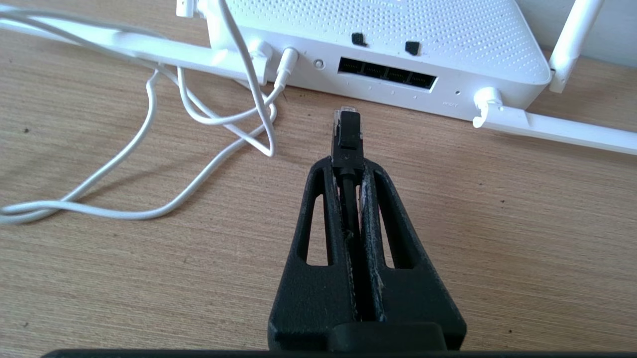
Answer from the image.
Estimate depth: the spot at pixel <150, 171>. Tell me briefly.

Close to 161 mm.

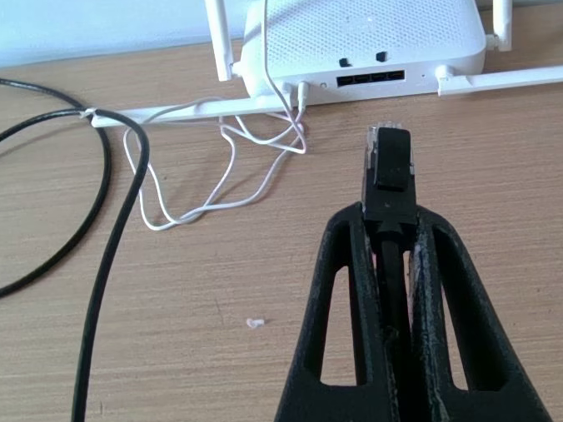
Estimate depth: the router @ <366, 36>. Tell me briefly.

Close to 444 mm.

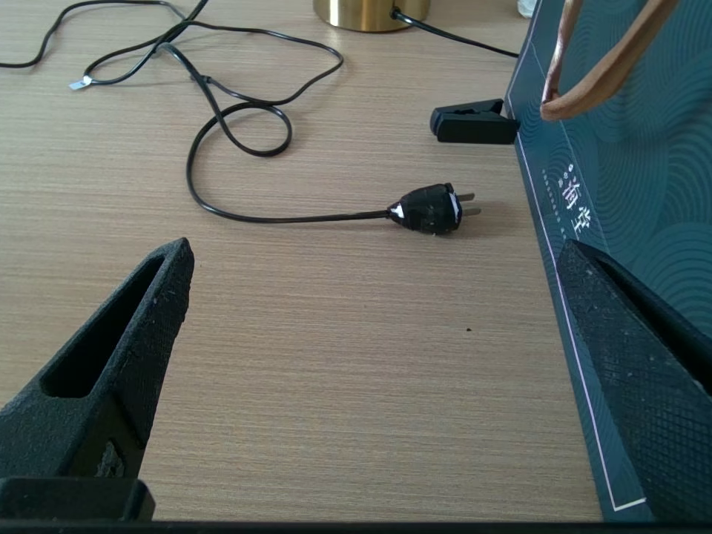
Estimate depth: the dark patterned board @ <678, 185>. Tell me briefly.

Close to 177 mm.

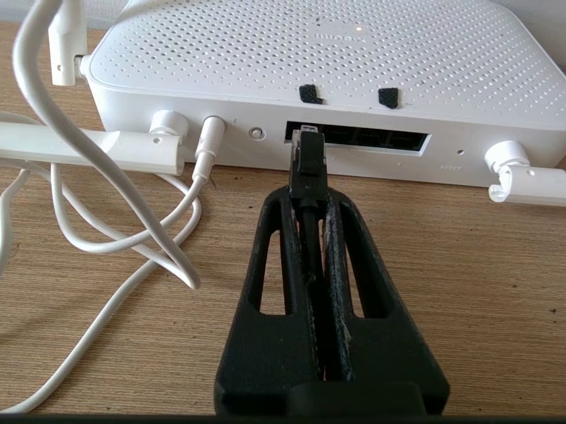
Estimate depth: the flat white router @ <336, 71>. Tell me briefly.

Close to 163 mm.

